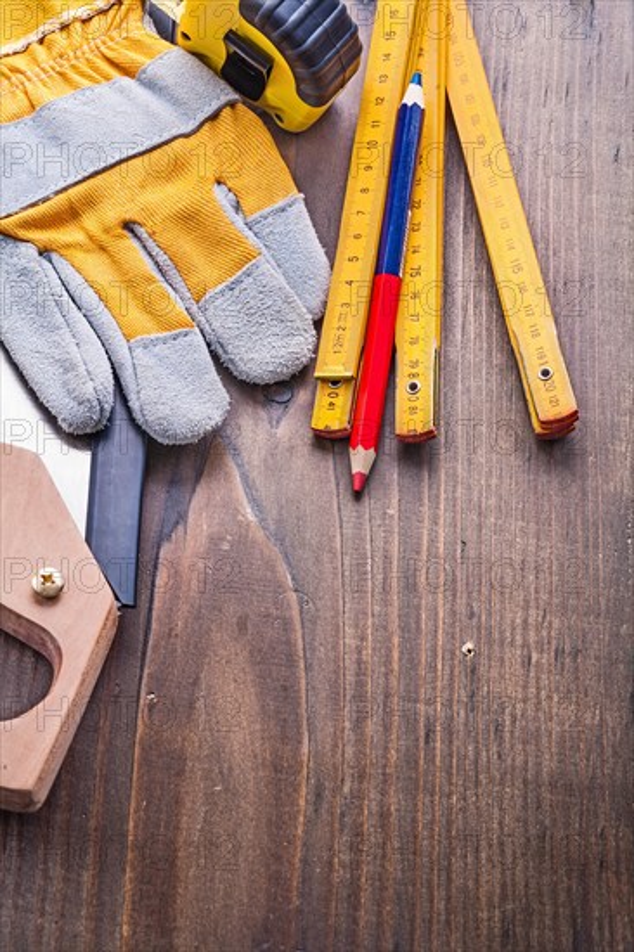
> How far does the camera sit from the red and blue carpenter pencil? Roughly is fine. Answer in a sentence.
The range from the camera to the red and blue carpenter pencil is 816 millimeters.
> Would the glove fingertip seen at (175, 386) be more than 1000 millimeters from the camera in this shot? Reply YES or NO.
NO
> Range to pixel (73, 767)? Roughly is fine. Answer in a sentence.
Along the camera's viewing axis, pixel (73, 767) is 771 millimeters out.
> How far into the scene is pixel (596, 537), counting from the camera? Roughly is fine. Answer in a sentence.
The estimated depth of pixel (596, 537) from the camera is 814 millimeters.
